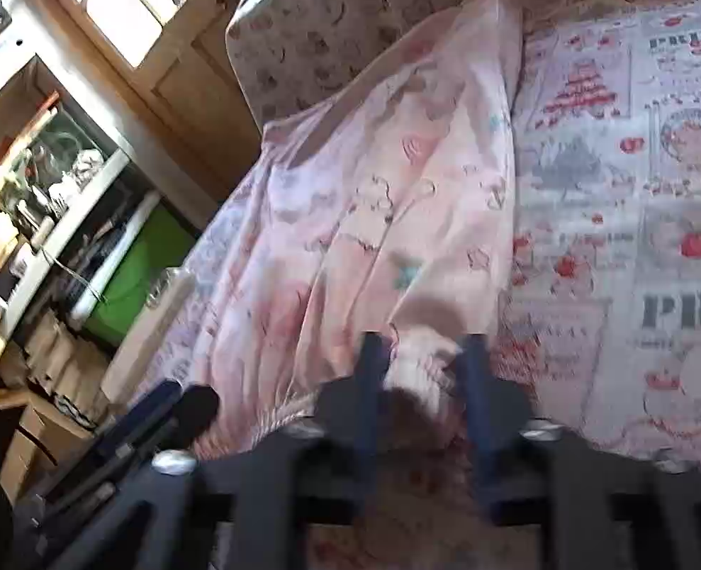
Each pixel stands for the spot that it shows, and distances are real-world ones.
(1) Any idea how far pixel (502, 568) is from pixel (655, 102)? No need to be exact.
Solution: approx 186 mm
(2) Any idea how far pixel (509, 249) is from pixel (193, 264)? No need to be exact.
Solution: approx 326 mm
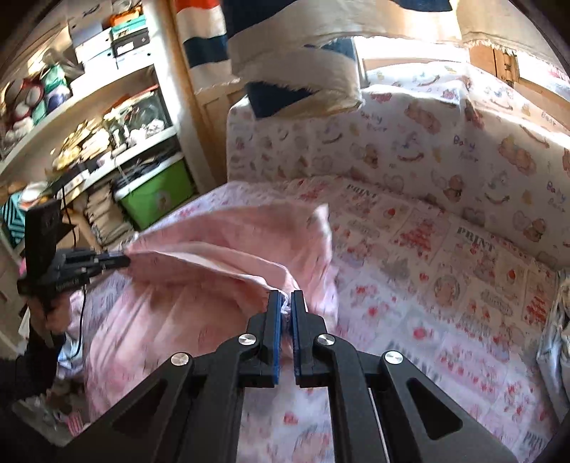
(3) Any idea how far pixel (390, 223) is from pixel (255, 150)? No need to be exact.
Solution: approx 383 mm
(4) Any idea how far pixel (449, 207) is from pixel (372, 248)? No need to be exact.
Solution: approx 123 mm
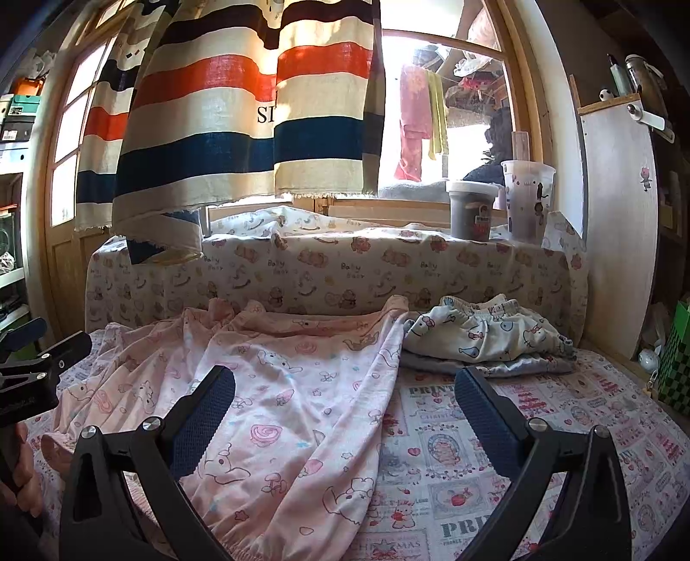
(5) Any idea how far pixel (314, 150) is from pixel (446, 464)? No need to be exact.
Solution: approx 397 mm
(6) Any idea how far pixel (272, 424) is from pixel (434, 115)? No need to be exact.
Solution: approx 1139 mm
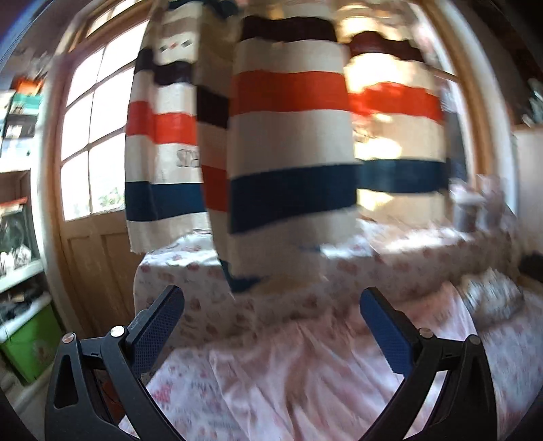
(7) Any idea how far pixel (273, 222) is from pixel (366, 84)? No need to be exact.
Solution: approx 313 mm
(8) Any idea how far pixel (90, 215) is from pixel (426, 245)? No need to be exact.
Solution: approx 1076 mm
